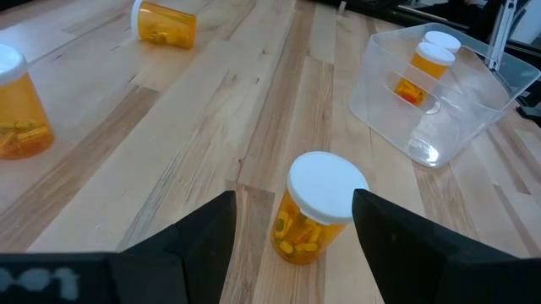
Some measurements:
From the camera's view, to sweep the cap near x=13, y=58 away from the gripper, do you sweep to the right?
No
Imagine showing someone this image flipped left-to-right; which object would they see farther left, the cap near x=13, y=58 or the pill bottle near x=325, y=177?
The pill bottle
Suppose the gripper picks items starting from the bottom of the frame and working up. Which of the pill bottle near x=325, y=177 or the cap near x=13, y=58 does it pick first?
The pill bottle
